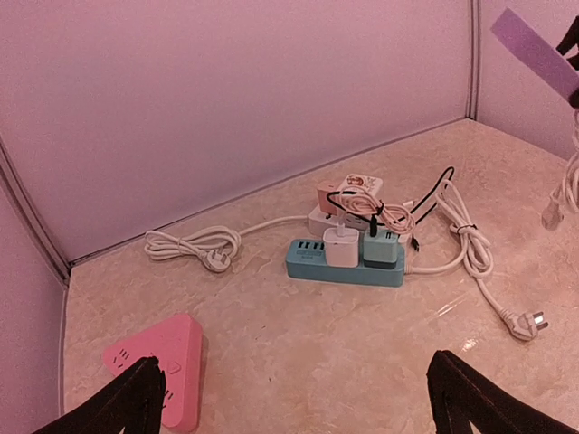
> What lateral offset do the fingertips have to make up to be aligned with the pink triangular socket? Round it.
5 in to the left
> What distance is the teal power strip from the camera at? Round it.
about 16 in
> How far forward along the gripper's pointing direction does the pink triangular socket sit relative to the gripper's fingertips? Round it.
about 7 in
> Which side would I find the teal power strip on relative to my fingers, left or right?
right
